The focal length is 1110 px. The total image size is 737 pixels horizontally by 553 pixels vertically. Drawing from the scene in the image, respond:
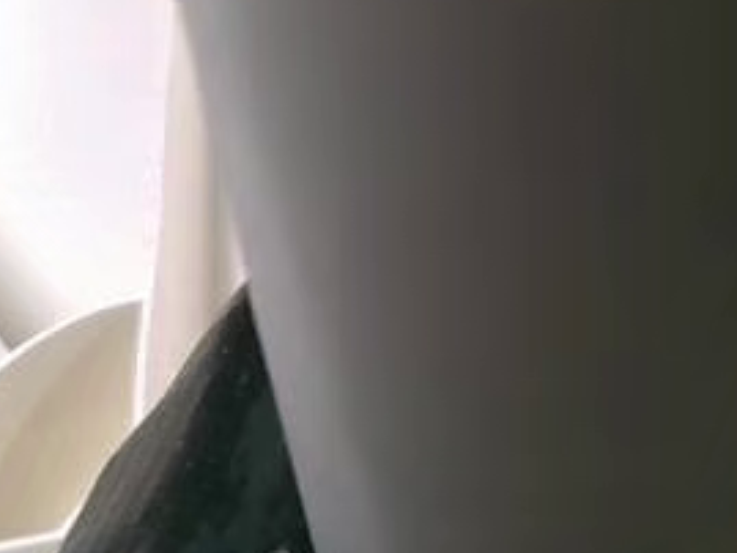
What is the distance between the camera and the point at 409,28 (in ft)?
0.17

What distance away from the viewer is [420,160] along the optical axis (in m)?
0.05

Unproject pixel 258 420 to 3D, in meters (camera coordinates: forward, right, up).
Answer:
(0.069, -0.006, -0.008)

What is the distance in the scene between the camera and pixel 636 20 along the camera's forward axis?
0.05m

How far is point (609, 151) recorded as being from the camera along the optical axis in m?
0.05

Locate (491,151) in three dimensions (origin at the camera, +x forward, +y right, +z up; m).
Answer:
(0.052, 0.006, 0.006)

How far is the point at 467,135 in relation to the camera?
52 millimetres

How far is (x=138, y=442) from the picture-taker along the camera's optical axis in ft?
0.23

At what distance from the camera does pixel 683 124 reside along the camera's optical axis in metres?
0.05

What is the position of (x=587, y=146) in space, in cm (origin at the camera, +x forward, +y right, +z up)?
(5.1, 1.0, 0.6)

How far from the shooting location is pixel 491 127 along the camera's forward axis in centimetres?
5.2

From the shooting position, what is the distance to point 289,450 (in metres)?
0.07
